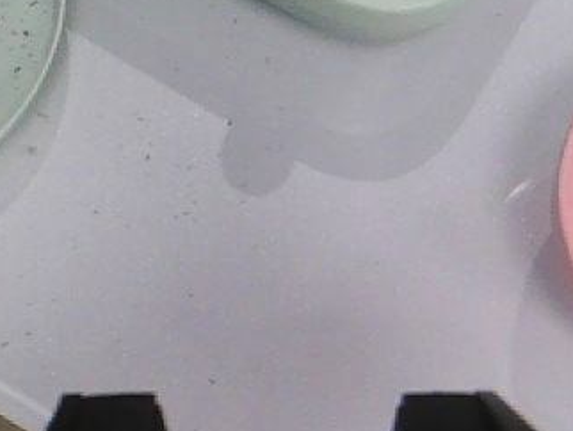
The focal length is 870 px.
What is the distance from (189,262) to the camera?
0.339m

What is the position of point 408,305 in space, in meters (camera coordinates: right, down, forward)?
(0.047, 0.035, 0.335)

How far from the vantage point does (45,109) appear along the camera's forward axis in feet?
1.172

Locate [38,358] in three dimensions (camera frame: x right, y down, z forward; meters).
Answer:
(-0.093, 0.054, 0.325)

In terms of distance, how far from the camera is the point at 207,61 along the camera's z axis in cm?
36.6

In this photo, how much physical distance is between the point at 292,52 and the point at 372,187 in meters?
0.068

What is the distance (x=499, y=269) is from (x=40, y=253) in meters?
0.179

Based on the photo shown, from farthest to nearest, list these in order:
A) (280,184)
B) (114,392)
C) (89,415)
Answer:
(280,184) → (114,392) → (89,415)

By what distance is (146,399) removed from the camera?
10.6 cm

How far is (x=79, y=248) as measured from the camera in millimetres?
339

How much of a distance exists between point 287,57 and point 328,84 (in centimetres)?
2.1

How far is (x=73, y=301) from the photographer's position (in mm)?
332

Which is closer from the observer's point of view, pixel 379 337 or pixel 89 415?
pixel 89 415

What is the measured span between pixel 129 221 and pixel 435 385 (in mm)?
134

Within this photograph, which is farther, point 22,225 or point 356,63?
point 356,63

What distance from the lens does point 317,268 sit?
1.113ft

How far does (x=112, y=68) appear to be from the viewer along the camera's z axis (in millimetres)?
364

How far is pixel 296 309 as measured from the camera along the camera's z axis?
33.4cm

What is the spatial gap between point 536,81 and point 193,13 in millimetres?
147

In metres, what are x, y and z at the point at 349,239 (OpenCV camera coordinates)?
(0.025, 0.009, 0.343)

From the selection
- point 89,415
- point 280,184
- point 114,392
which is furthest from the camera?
point 280,184

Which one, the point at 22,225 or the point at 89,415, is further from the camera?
the point at 22,225

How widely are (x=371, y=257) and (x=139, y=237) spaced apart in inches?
3.59
